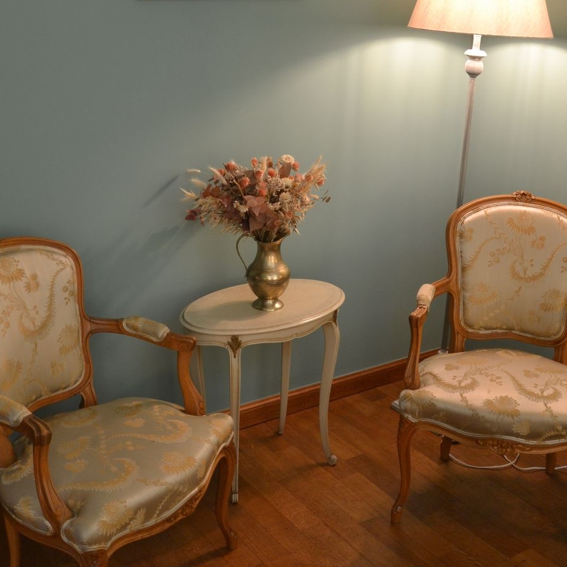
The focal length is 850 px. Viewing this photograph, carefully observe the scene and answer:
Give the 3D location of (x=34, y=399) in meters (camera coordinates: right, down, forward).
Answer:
(-0.75, 0.35, 2.54)

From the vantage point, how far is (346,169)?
134 inches

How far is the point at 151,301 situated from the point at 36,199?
1.86ft

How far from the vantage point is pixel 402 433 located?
2791mm

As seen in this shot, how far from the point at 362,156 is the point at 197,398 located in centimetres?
132

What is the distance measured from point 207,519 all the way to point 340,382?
3.31 ft

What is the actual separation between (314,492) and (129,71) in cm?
158

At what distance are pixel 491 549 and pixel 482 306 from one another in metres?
0.85

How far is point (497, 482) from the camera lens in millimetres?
3104

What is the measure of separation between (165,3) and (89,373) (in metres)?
1.22

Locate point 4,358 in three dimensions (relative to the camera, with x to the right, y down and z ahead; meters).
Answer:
(-0.80, 0.22, 2.42)

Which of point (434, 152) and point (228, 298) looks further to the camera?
point (434, 152)

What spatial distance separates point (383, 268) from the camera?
3.65m

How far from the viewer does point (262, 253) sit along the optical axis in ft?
9.26

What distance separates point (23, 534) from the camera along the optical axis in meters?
2.26

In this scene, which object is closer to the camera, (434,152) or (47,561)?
(47,561)

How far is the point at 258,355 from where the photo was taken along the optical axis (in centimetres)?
339

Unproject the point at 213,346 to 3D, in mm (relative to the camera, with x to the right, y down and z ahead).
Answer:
(-270, 244, 3245)

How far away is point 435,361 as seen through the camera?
294cm

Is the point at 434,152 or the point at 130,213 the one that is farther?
the point at 434,152

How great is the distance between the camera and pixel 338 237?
345cm
